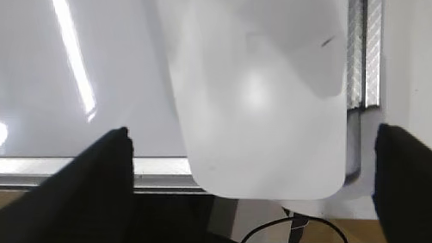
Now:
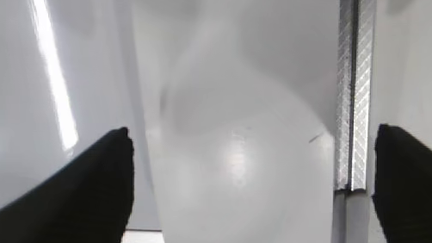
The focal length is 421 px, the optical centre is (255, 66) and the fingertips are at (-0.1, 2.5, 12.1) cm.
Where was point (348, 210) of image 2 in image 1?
[363, 127]
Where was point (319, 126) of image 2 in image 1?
[333, 28]
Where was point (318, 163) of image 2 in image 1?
[332, 67]
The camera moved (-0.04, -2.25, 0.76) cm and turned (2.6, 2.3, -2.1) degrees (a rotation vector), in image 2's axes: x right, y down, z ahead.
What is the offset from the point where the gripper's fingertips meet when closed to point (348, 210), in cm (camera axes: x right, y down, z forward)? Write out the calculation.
In image 1: (363, 127)
Lens distortion: small
With the camera's turn undone = (363, 127) rotated by (-2.6, -2.3, 2.1) degrees = (343, 150)
Shift in y = 150 − 210 = -60 px
Pixels from centre = 150 − 66 = 84 px
Depth = (focal length × move down − pixels from centre × move ahead) ÷ shift = (421 × (-2.25) − 84 × 0.76) ÷ (-60) = (-947.25 − 63.84) ÷ (-60) = -1011.09 ÷ (-60) = 16.9 cm
Right of the camera = (x − centre x) × depth ÷ focal length = (348 − 255) × 16.9 ÷ 421 = 3.7 cm
Down from the camera = (y − centre y) × depth ÷ focal length = (210 − 66) × 16.9 ÷ 421 = 5.8 cm
From the fingertips = (right, down, depth) − fingertips = (3.7, 5.8, 16.9) − (-0.1, 2.5, 12.1) = (3.8, 3.3, 4.8) cm
Would the fingertips close on that exact spot? no
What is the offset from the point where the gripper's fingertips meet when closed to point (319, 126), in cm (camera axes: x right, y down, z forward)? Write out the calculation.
In image 1: (333, 28)
Lens distortion: small
With the camera's turn undone = (333, 28) rotated by (-2.6, -2.3, 2.1) degrees = (316, 50)
Shift in y = 50 − 126 = -76 px
Pixels from centre = 50 − 66 = -16 px
Depth = (focal length × move down − pixels from centre × move ahead) ÷ shift = (421 × (-2.25) − (-16) × 0.76) ÷ (-76) = (-947.25 − (-12.16)) ÷ (-76) = -935.09 ÷ (-76) = 12.3 cm
Right of the camera = (x − centre x) × depth ÷ focal length = (319 − 255) × 12.3 ÷ 421 = 1.9 cm
Down from the camera = (y − centre y) × depth ÷ focal length = (126 − 66) × 12.3 ÷ 421 = 1.8 cm
From the fingertips = (right, down, depth) − fingertips = (1.9, 1.8, 12.3) − (-0.1, 2.5, 12.1) = (2.0, -0.7, 0.2) cm
Would the fingertips close on that exact spot? yes
